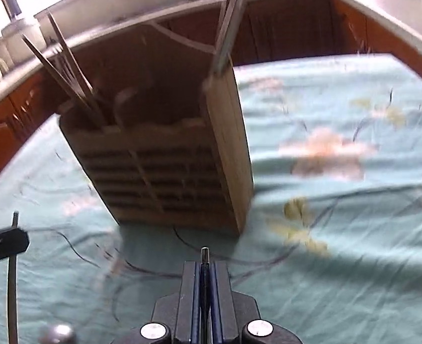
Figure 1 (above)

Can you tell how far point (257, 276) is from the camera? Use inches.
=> 9.3 inches
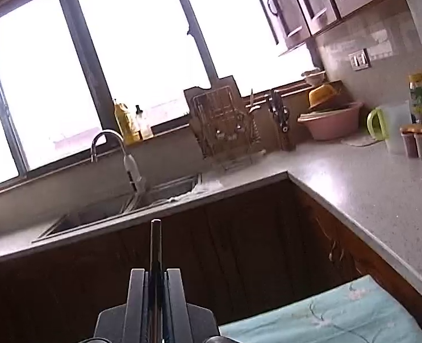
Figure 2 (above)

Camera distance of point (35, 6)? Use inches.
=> 72.7 inches
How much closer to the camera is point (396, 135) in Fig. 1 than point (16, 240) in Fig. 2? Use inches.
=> 48.4 inches
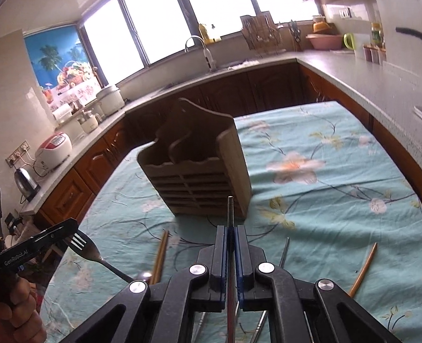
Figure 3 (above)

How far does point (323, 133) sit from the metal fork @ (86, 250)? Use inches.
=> 19.4 inches
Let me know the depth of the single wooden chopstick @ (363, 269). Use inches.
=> 6.1 inches
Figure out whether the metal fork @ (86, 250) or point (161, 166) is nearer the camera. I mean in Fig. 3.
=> the metal fork @ (86, 250)
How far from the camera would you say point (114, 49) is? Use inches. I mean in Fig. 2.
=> 76.3 inches
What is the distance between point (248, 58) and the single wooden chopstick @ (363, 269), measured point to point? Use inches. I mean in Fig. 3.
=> 67.0 inches
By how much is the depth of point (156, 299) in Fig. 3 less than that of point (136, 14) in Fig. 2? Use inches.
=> 72.7 inches
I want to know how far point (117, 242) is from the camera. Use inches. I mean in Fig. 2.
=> 53.6 inches
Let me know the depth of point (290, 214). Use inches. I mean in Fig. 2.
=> 54.1 inches
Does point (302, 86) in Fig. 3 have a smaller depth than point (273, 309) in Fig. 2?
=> yes
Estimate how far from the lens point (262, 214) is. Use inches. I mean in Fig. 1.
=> 11.2 inches
